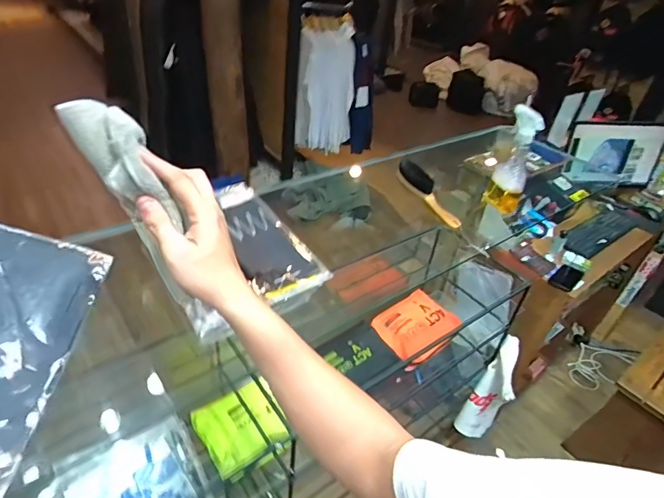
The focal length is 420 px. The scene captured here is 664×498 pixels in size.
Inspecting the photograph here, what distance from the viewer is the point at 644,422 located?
143.6 centimetres

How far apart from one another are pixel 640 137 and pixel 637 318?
1039 millimetres

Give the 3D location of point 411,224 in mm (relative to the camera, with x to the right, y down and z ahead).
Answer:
(520, -159, 2764)

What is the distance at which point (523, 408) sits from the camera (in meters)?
1.786

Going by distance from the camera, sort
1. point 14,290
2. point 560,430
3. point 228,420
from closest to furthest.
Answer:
point 14,290 → point 228,420 → point 560,430

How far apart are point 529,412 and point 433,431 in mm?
412

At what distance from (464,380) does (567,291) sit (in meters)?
0.545

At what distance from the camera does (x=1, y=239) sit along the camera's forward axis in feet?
1.676

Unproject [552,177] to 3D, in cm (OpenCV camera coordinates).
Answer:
(89.8, -28.9, 172.4)

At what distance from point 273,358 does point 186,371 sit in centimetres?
92.2

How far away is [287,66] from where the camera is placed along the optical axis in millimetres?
2648

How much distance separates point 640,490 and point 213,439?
0.981 metres

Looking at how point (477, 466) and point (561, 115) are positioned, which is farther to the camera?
point (561, 115)

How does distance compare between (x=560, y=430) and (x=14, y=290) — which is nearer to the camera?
(x=14, y=290)

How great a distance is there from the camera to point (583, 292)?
1340mm

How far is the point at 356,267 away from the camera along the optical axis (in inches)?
70.43

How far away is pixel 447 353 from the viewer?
170.5 cm

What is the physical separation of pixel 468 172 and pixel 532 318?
0.573 m

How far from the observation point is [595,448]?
5.273ft

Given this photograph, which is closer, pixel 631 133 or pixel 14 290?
pixel 14 290

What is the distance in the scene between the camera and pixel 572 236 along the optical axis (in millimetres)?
1679

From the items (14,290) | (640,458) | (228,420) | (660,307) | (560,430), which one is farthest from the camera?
(660,307)

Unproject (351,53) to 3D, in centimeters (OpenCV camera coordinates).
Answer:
(12.4, -121.6, 264.2)
